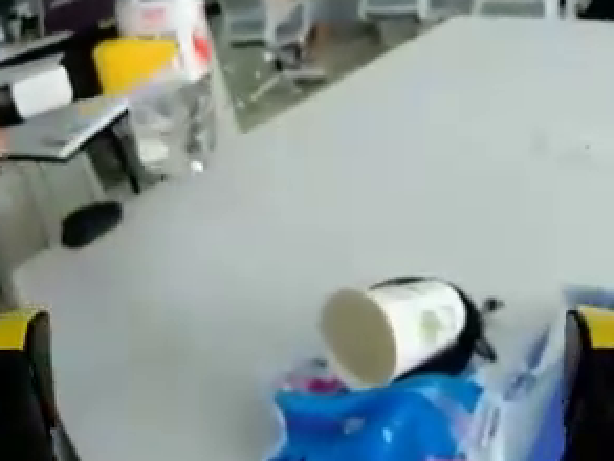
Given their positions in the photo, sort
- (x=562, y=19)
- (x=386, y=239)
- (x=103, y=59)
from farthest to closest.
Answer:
(x=562, y=19), (x=386, y=239), (x=103, y=59)

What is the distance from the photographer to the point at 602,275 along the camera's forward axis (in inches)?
12.40

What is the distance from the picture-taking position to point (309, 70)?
2.815 meters

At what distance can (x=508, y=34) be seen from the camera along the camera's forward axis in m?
0.838

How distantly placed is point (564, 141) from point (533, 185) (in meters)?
0.105

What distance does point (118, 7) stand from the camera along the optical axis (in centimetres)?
22.5

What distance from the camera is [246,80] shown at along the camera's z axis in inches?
112.98

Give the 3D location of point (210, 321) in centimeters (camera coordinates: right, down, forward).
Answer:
(-8.7, 8.6, 39.8)

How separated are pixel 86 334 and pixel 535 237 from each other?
1.450 feet

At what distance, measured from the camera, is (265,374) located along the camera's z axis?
0.339 m

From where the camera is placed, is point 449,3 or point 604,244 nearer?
point 604,244

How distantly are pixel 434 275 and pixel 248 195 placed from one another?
0.274 meters

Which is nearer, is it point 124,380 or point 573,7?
point 124,380

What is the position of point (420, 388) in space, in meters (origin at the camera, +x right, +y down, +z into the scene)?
(0.066, 0.098, 0.252)

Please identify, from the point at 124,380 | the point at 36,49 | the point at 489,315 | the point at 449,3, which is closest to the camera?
the point at 36,49

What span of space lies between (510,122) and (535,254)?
0.846ft

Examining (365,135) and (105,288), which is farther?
(365,135)

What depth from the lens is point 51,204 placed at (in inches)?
37.53

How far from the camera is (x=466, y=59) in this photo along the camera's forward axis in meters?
0.767

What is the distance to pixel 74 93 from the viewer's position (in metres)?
0.208

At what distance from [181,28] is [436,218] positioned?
1.016 ft

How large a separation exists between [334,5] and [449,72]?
2.601m

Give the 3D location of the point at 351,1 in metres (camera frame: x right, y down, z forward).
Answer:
(0.329, -1.651, 2.907)
